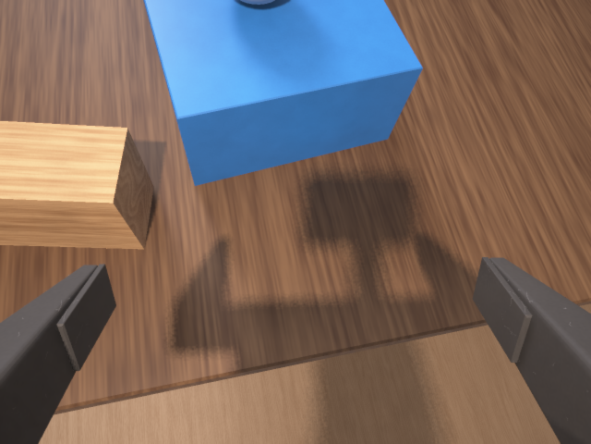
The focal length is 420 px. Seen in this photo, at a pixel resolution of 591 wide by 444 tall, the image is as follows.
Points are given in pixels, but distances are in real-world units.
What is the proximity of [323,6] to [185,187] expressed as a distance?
164mm

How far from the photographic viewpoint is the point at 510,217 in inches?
13.20

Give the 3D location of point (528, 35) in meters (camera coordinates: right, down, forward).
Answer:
(0.236, -0.188, 0.425)

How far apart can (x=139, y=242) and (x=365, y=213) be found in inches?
6.54

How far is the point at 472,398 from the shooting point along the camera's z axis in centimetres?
88.2

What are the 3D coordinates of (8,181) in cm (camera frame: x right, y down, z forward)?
(-15.7, -2.2, 23.0)

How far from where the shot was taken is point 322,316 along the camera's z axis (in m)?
0.289

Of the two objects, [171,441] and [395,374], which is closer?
[171,441]

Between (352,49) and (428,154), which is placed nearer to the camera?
(352,49)

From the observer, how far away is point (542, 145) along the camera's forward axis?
1.208 feet

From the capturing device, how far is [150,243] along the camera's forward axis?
0.982 ft

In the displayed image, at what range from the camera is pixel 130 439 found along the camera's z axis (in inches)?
31.29

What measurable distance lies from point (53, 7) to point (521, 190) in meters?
0.442

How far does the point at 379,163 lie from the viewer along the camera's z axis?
1.132 feet

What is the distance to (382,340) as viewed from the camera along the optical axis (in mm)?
287

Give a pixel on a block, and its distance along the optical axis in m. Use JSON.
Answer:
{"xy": [72, 187], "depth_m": 0.232}

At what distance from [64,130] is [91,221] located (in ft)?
0.181

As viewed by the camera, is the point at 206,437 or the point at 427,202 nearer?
the point at 427,202

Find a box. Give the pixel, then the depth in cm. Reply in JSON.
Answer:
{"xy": [280, 79], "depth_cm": 26.5}
